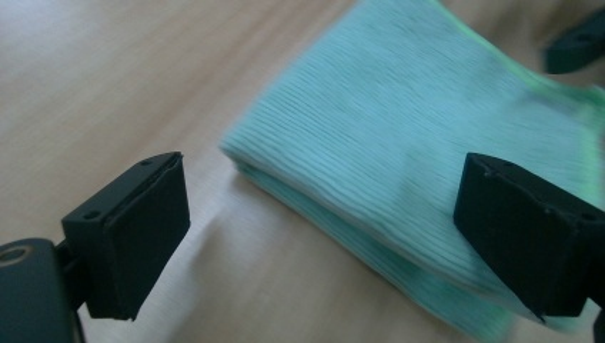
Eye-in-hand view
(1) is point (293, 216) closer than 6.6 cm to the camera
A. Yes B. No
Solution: B.
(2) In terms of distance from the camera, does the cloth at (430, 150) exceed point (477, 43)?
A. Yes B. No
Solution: B.
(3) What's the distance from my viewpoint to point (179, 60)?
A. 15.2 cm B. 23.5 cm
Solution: A.
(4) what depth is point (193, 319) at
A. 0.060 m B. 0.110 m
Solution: B.
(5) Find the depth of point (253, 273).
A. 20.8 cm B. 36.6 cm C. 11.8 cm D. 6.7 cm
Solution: C.
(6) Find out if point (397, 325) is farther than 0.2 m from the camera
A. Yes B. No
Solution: B.
